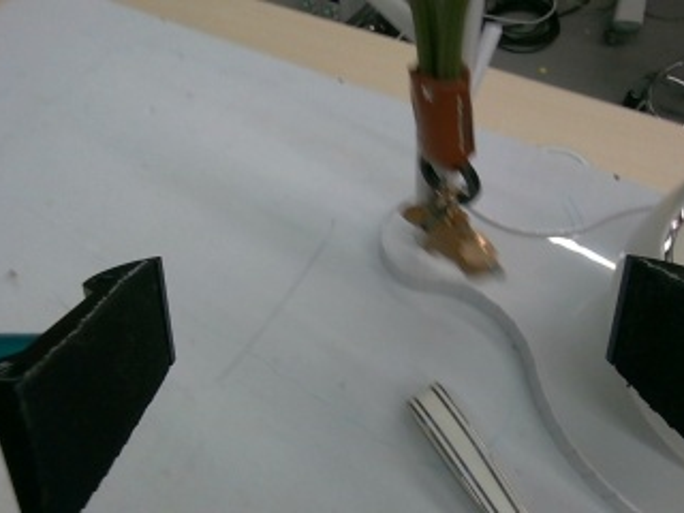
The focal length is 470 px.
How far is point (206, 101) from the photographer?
0.359m

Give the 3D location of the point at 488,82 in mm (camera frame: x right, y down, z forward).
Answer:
(114, -135, 360)

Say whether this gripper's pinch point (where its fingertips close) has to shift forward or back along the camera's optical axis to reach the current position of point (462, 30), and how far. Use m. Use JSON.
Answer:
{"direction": "forward", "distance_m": 0.033}

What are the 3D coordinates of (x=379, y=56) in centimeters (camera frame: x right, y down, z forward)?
(3.1, -16.8, 39.0)

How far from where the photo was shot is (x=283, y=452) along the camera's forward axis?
222 millimetres

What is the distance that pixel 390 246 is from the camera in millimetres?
259

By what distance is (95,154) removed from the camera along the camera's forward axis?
13.44 inches

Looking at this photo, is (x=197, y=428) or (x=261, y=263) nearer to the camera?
(x=197, y=428)

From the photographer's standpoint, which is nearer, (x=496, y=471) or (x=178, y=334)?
(x=496, y=471)

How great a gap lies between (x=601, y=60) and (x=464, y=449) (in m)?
1.356

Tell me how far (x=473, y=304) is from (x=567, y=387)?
0.060 meters

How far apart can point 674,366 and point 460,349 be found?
0.534 feet

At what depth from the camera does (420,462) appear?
0.701 feet

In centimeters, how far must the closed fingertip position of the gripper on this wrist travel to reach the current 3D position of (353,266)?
15.8

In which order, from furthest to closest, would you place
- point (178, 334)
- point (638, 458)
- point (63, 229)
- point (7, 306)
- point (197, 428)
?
point (63, 229) → point (7, 306) → point (178, 334) → point (197, 428) → point (638, 458)

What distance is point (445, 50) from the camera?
147 millimetres

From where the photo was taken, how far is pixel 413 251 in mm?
255

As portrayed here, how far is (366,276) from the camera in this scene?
0.873 ft

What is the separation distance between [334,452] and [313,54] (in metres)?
0.325

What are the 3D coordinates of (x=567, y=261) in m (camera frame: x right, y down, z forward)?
(0.117, 0.003, 0.242)

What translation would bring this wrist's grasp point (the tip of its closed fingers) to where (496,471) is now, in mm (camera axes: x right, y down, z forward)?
(57, 84, 82)

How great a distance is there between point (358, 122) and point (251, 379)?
7.49 inches

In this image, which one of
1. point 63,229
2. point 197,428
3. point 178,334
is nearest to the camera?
point 197,428

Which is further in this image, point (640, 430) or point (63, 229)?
point (63, 229)

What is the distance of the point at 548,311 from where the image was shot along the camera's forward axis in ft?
0.752

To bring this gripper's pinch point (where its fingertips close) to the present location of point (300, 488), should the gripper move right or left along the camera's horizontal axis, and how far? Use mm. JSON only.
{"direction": "left", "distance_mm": 27}

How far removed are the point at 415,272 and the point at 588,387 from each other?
9.7cm
